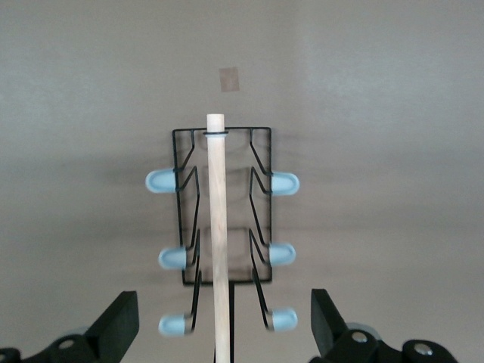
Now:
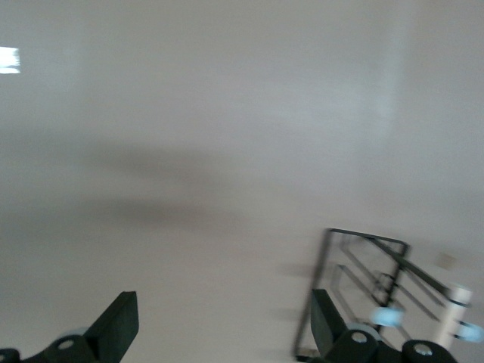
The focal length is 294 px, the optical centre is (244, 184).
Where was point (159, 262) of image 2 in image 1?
[381, 250]
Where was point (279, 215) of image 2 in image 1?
out of view
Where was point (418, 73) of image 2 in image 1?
out of view
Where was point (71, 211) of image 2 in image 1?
[298, 213]
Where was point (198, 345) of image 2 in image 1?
[419, 327]
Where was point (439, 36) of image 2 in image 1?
out of view
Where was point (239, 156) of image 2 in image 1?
[456, 133]
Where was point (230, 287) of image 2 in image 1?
[449, 266]
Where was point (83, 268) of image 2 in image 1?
[310, 267]
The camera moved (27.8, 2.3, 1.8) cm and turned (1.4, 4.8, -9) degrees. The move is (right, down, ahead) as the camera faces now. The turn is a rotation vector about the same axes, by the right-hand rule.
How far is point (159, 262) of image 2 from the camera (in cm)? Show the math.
Match in image 1: (381, 250)
Lens distortion: small
Corrected for the turn = (381, 250) rotated by (-1.4, -4.8, 9) degrees = (341, 273)
Parallax in x = 341 - 159 = 182 px
Pixels from centre = 341 - 244 = 97 px
Depth = (focal length * move right - pixels from centre * move ahead) / parallax = (294 * 27.8 - 97 * 1.8) / 182 = (8173.2 - 174.6) / 182 = 7998.6 / 182 = 43.9 cm
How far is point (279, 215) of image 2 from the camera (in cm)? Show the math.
Match in image 1: out of view, so can't triangulate
Depth by eye ≈ 43.8 cm
